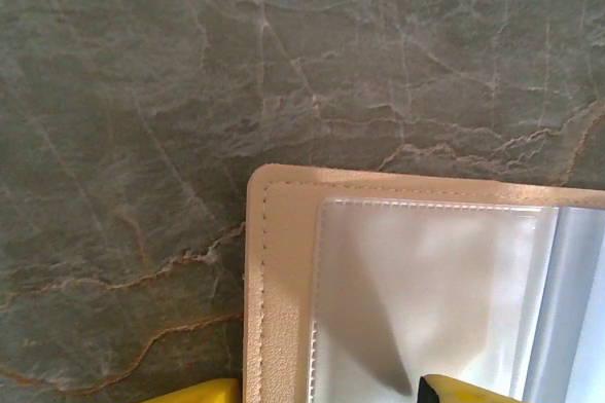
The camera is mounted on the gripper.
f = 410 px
Before approaching the beige card holder at (x=286, y=195), the arm must first move 9 millimeters to the left and 45 millimeters up.
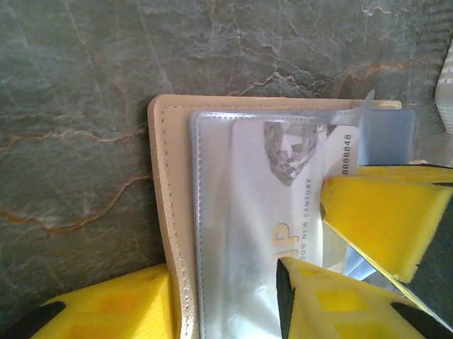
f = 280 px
Before approaching the beige card holder at (x=168, y=111), the arm must first move 17 millimeters to the left and 53 millimeters up.
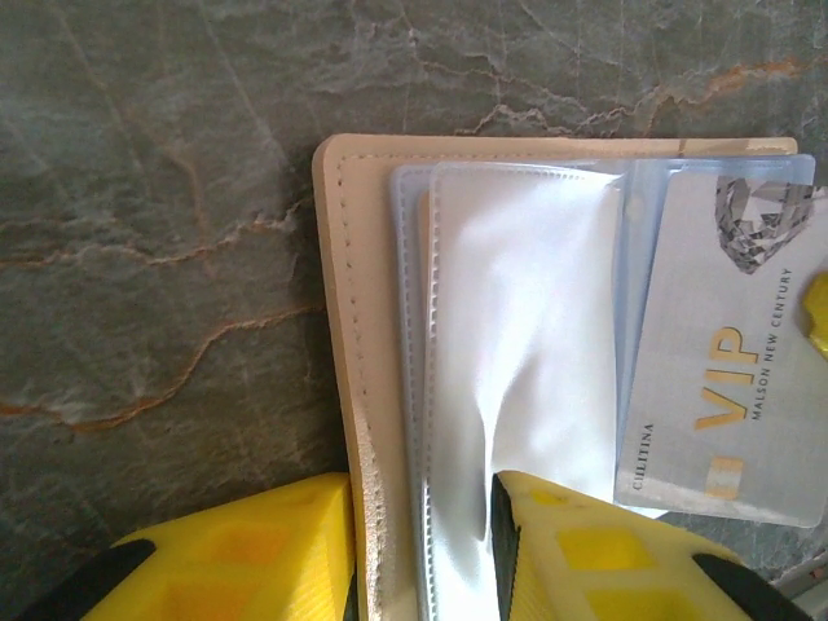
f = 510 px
Before approaching the beige card holder at (x=355, y=164), the arm must first move 10 millimeters to the left and 57 millimeters up.
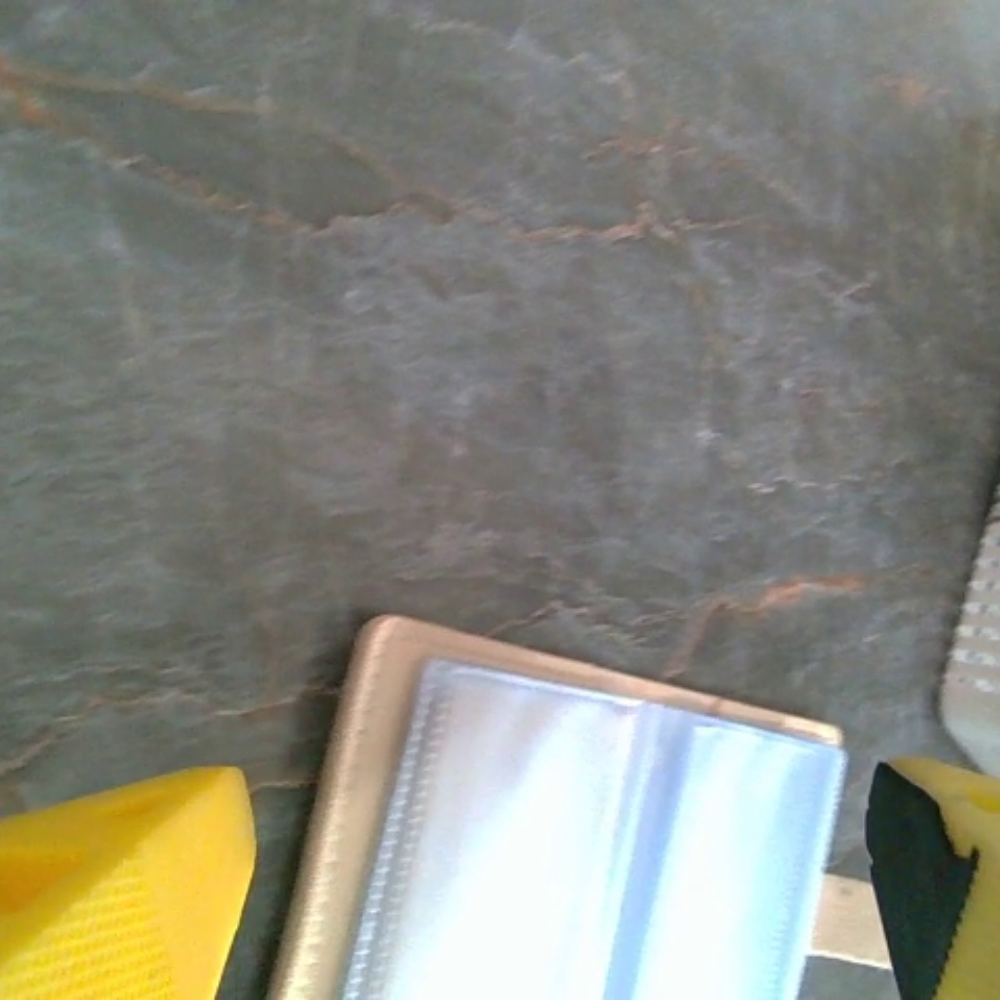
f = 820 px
Before approaching the card holder at (x=584, y=842), the arm must first move 6 millimeters to the right and 59 millimeters down.
